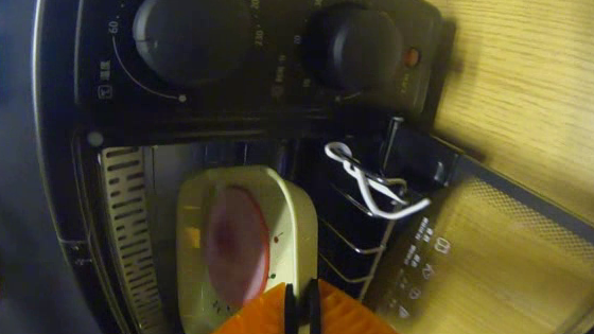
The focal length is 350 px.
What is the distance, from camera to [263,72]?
0.108 metres

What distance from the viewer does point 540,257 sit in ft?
0.411

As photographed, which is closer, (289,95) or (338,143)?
(289,95)

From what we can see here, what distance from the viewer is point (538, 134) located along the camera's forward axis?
4.93 inches

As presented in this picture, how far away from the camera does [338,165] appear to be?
0.151 m

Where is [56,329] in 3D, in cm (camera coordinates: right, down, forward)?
(-48.5, 38.8, 48.6)

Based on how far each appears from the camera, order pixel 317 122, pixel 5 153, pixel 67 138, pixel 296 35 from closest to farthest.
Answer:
pixel 67 138, pixel 296 35, pixel 317 122, pixel 5 153

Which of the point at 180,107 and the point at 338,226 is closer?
the point at 180,107

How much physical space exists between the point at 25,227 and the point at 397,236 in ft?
1.692

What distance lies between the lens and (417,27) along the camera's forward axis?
134 millimetres

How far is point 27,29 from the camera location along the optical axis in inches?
10.66

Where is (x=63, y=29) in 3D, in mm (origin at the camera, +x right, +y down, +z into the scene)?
(-66, -42, 71)

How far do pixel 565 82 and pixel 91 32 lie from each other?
178mm

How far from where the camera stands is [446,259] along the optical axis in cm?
17.0

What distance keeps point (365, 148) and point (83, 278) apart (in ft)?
0.465

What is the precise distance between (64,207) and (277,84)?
0.090 m

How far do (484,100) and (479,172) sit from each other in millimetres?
55

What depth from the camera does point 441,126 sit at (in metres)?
0.173

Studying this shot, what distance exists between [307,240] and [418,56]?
106 mm

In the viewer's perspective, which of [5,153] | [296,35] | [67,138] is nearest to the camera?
[67,138]

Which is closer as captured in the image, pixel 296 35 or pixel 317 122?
pixel 296 35

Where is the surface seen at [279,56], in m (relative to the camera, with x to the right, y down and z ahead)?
(-0.006, -0.042, 0.108)

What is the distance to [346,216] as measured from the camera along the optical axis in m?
0.150
